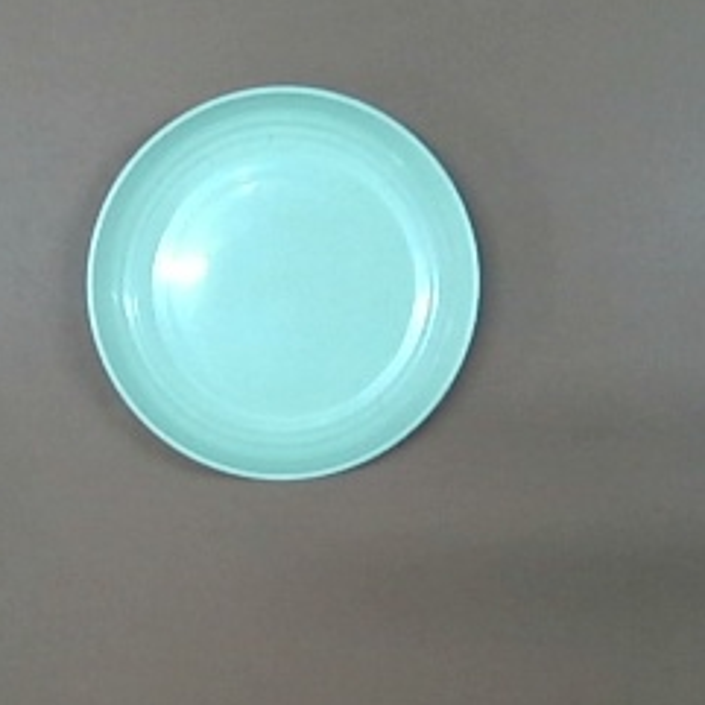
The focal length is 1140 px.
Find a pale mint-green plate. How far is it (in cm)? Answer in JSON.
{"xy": [282, 247], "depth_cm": 59.2}
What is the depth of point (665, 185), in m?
0.591
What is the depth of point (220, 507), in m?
0.609
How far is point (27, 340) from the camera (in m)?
0.605
